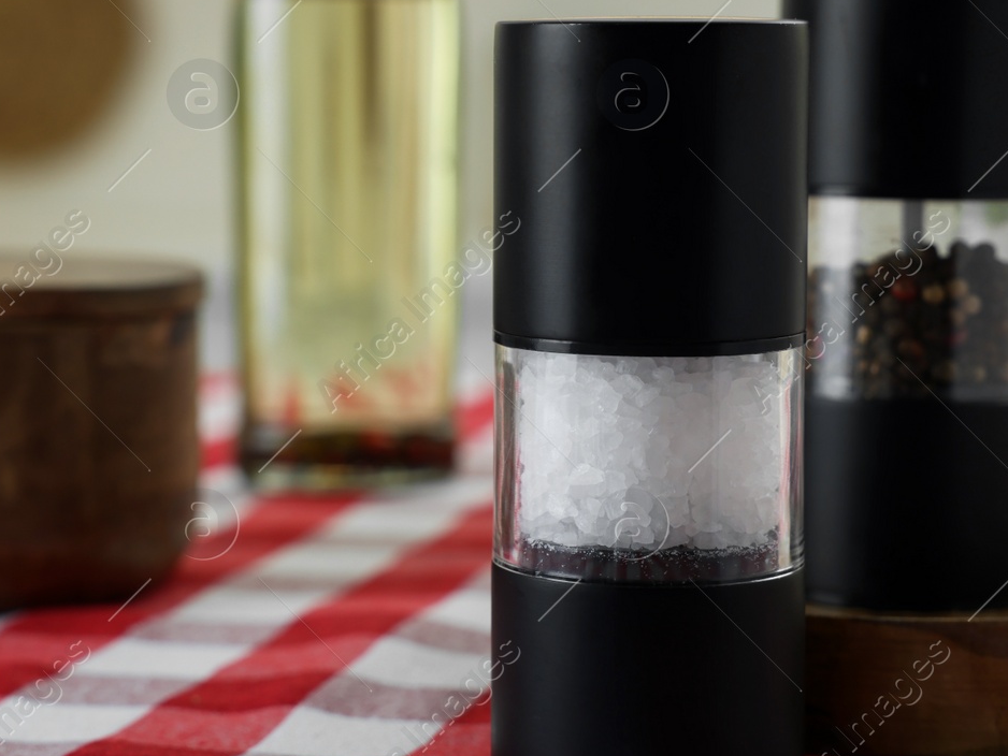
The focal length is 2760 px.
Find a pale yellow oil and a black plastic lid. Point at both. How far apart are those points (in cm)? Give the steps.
Pale yellow oil: pixel (346, 230), depth ≈ 80.2 cm
Black plastic lid: pixel (650, 187), depth ≈ 49.6 cm
Gap across the image ≈ 6.3 cm
Depth gap = 80.2 - 49.6 = 30.6 cm
Straight-line distance = sqrt(gap across the image^2 + depth gap^2) = sqrt(6.3^2 + 30.6^2) = 31.2 cm
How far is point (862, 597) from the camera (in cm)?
55.5
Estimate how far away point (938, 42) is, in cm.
54.9
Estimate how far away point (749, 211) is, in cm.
49.9
